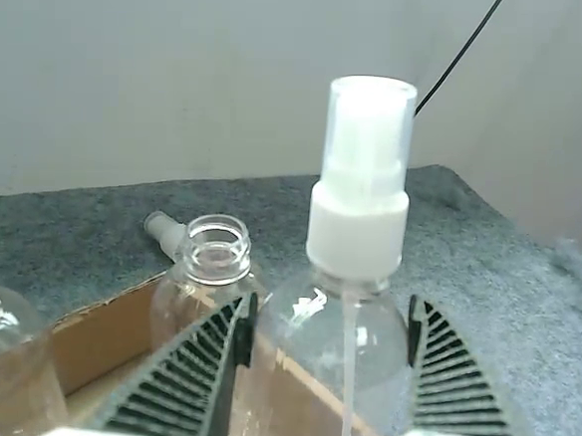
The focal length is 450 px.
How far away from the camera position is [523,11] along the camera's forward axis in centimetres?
40.7

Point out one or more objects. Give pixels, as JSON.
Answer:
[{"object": "upright capped bottle", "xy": [334, 356]}]

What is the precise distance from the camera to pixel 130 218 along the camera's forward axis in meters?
0.317

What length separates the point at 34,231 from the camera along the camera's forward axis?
0.954 ft

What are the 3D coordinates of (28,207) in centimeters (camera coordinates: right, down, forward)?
(-17.7, -0.7, 31.0)

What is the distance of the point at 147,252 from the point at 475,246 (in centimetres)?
25.0

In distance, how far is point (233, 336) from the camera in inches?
4.29

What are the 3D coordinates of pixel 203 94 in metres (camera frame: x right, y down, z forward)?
(-0.064, -0.092, 0.335)

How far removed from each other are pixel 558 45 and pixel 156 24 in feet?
1.286

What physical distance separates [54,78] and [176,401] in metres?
0.271

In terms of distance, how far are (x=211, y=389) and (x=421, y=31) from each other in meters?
0.368

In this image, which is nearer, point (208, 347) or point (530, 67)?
point (208, 347)

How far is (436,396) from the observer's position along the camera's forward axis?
0.287 ft

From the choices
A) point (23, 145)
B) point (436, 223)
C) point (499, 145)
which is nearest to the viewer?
point (23, 145)

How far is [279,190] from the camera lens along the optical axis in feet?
1.259

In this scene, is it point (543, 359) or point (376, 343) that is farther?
point (543, 359)

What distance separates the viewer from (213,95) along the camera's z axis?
0.339 m

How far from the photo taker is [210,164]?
1.216 ft
